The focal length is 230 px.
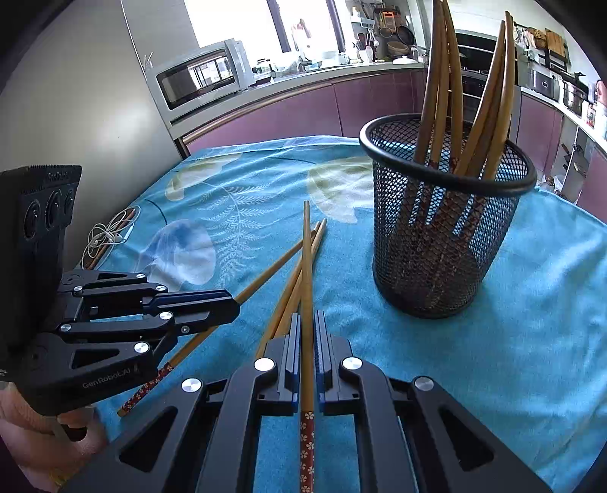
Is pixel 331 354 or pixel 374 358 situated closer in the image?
pixel 331 354

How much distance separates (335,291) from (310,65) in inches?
67.38

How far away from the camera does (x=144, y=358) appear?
0.261 feet

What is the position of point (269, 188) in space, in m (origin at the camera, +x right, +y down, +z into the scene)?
(-0.043, -0.090, 0.271)

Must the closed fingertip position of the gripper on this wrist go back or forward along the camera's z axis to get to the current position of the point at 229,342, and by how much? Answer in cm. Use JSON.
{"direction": "forward", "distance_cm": 2.1}

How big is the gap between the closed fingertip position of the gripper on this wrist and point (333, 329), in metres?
0.02

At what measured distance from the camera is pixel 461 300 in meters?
0.12

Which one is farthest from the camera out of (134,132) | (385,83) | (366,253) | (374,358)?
(385,83)

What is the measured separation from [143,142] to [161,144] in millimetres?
52

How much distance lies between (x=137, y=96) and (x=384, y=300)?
637 mm

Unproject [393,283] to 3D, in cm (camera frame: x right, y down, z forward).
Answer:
(5.4, 1.3, 13.4)

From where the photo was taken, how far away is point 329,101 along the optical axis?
88.6 cm

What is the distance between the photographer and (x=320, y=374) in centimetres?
7.9

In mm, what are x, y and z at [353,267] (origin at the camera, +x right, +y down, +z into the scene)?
(36, 4, 170)

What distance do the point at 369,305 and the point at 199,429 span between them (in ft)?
0.40

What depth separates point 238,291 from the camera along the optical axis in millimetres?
179

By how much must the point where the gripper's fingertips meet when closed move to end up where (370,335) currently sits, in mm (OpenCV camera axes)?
(39, 8, 4)

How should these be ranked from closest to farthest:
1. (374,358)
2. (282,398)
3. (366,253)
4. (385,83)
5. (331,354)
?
(282,398)
(331,354)
(374,358)
(366,253)
(385,83)

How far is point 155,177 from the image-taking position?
0.46 metres

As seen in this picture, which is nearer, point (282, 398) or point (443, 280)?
point (282, 398)

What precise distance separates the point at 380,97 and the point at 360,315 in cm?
151.8

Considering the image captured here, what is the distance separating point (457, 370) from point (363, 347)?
0.199ft

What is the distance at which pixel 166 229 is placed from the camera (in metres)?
0.28

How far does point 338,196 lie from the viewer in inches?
9.08

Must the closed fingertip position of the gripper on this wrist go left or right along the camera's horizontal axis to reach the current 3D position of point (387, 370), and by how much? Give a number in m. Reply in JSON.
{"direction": "right", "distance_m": 0.046}

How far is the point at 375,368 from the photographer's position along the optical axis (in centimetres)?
7.6

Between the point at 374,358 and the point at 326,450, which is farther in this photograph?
the point at 374,358
